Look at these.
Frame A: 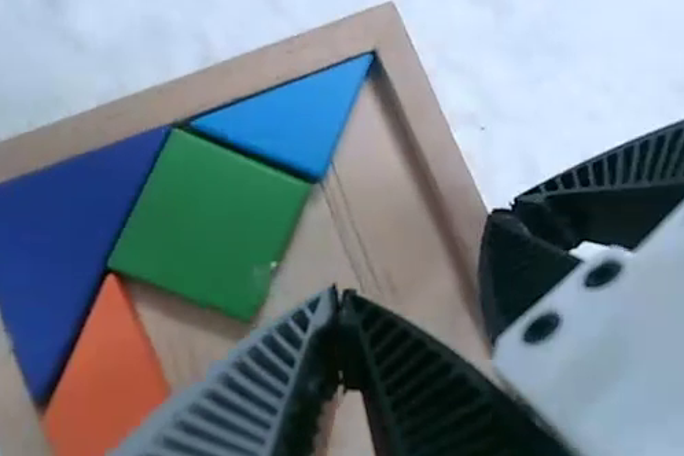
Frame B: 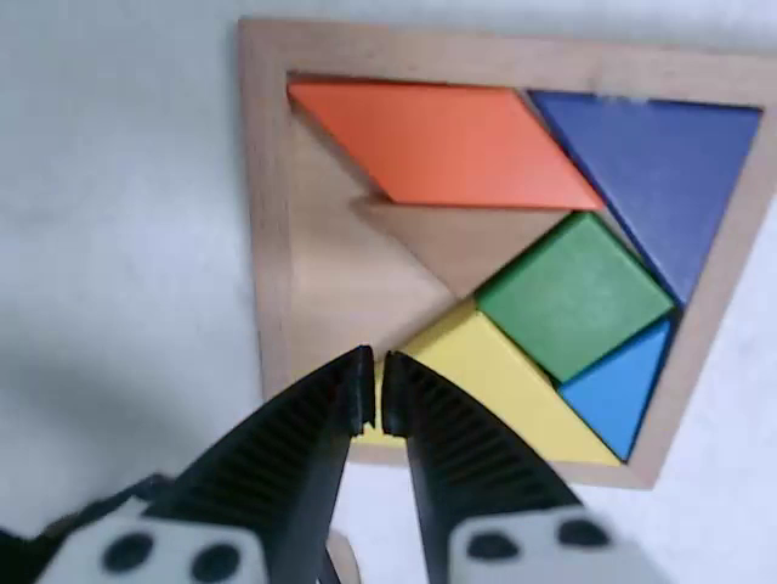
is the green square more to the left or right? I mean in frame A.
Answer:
Left
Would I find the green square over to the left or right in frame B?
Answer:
Right
